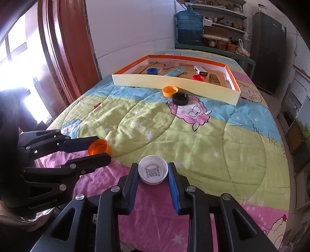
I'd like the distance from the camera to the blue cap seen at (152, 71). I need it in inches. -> Looks like 12.1 in.
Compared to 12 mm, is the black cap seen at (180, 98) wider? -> yes
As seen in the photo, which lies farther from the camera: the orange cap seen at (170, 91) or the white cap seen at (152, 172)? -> The orange cap.
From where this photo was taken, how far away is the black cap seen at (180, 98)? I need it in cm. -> Maybe 20.9 cm.
